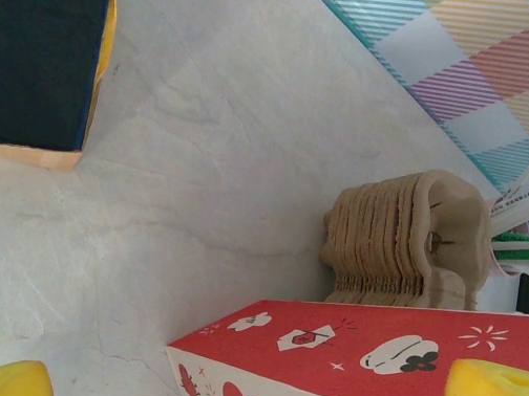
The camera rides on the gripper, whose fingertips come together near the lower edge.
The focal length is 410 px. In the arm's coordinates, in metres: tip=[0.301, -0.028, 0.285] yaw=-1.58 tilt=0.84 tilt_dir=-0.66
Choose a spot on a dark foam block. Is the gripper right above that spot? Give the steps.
Dark foam block: at (6, 52)
Where the gripper would land: (50, 328)
Offset right in the image: about -0.049 m
Offset up in the image: about 0.187 m
Image right, in the arm's axes = (cos(yaw), sin(yaw)) = (cos(-1.58), sin(-1.58)) = (-0.009, -1.000)
Image up, in the arm's axes = (-sin(yaw), cos(yaw)) = (1.000, -0.009)
Move = offset right * image right + offset up * image up = -0.049 * (-0.009, -1.000) + 0.187 * (1.000, -0.009) = (0.187, 0.047) m
New position = tip + move = (0.301, -0.028) + (0.187, 0.047) = (0.488, 0.019) m
Distance to move = sqrt(0.187^2 + 0.047^2) = 0.193 m
Lined up (within 0.02 m)? 0.193 >= 0.02, so no
